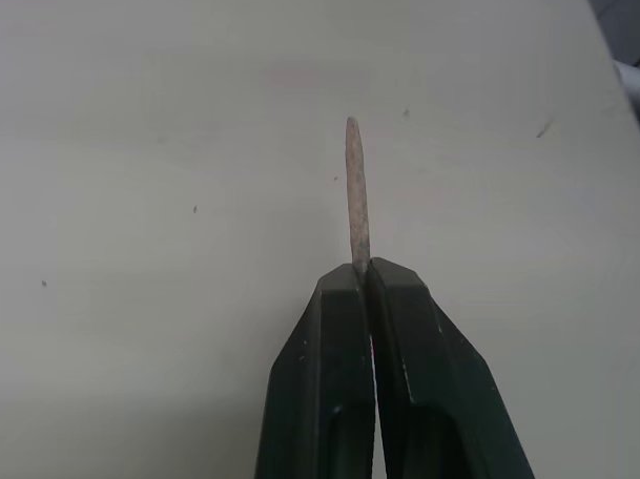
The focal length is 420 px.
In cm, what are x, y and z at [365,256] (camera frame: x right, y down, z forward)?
(1.0, 0.4, 9.3)

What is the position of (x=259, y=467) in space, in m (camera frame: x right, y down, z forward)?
(-0.008, 0.031, 0.056)

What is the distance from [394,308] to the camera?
0.232ft

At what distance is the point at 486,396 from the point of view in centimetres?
6.0

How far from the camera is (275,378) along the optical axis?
6.6cm

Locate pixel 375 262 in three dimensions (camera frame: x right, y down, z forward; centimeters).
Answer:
(1.2, 0.5, 8.9)

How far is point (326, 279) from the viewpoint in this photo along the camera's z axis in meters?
0.08

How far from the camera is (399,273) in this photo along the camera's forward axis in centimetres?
8.2

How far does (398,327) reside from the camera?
6.7 cm

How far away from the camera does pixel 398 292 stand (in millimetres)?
74

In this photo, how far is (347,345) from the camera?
0.212 ft

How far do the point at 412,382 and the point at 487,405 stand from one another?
11 millimetres

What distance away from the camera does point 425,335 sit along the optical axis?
2.60 inches
